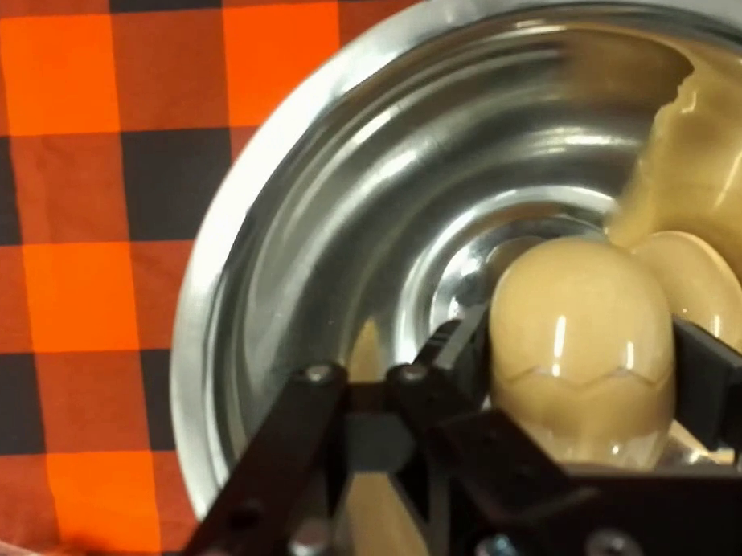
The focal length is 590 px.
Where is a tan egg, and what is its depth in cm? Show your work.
Location: (581, 321)
Edges: (582, 239), (582, 463)
Size in the image = 463 - 239 = 224 px
Real size ~ 5.3 cm
Distance from the camera = focal length * real size / size in the image = 590 * 5.3 / 224 = 14.0 cm
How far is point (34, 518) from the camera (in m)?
0.240
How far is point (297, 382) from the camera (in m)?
0.116
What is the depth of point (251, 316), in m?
0.163
